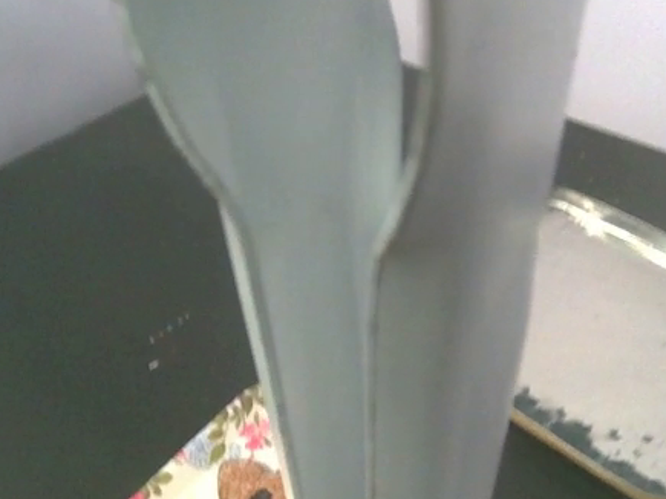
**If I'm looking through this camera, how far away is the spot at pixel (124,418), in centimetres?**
37.8 centimetres

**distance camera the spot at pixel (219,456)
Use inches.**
13.8 inches

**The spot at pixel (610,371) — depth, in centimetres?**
36.9 centimetres

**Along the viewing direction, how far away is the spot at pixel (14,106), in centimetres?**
64.2 centimetres

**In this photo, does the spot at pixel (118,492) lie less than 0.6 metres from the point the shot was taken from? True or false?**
true

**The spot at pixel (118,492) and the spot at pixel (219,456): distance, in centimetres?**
5.3 centimetres

